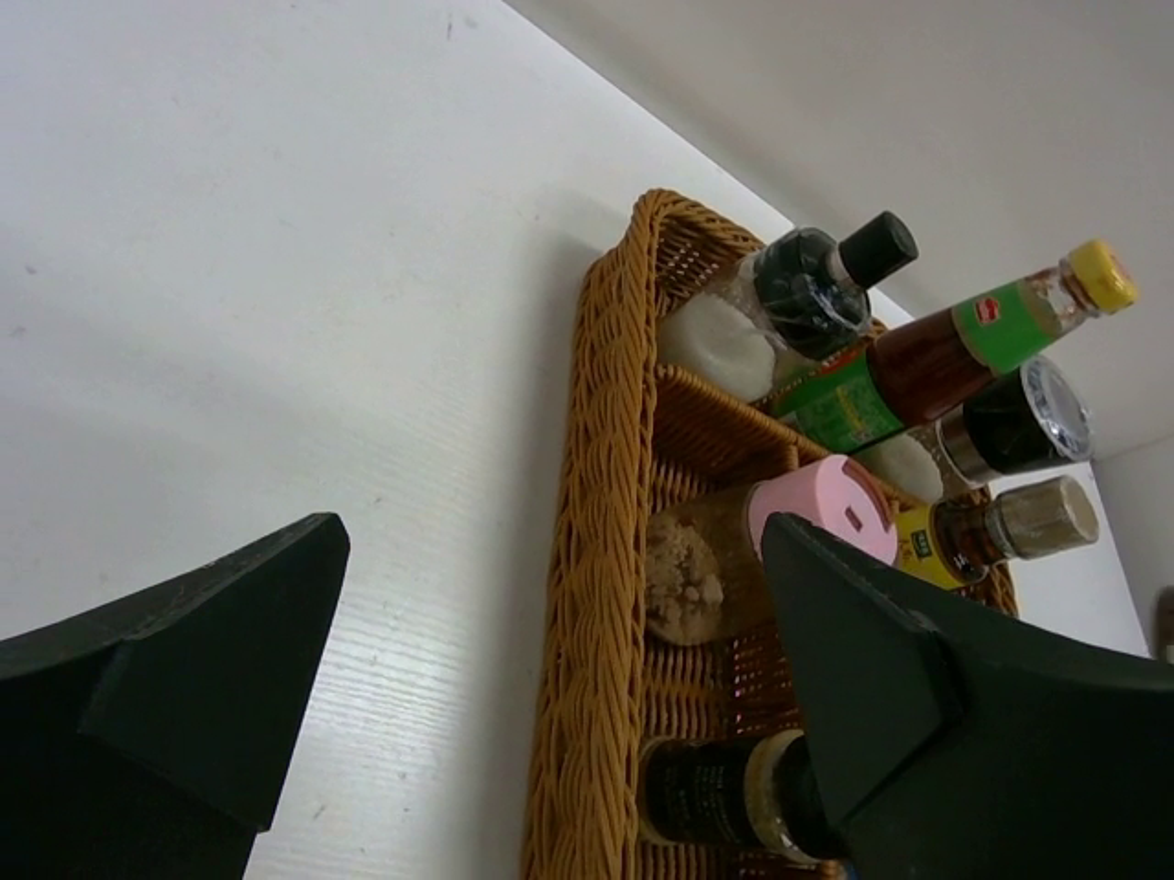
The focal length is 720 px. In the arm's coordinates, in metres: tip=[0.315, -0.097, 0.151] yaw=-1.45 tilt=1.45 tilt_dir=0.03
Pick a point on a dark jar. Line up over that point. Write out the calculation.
Dark jar: pixel (734, 791)
Where the gripper would land: (325, 665)
Offset right in the image ~ 0.115 m
Offset up in the image ~ -0.039 m
Image right, in the arm's axes = (cos(yaw), sin(yaw)) = (cos(-1.45), sin(-1.45)) = (0.121, -0.993)
Image up, in the arm's axes = (-sin(yaw), cos(yaw)) = (0.993, 0.121)
Move = offset right * image right + offset up * image up = 0.115 * (0.121, -0.993) + (-0.039) * (0.993, 0.121) = (-0.025, -0.119) m
New position = tip + move = (0.315, -0.097) + (-0.025, -0.119) = (0.290, -0.216) m
Distance to move = sqrt((-0.025)**2 + (-0.119)**2) = 0.122 m
Lined up before the move (within 0.02 m)? 0.122 >= 0.02, so no
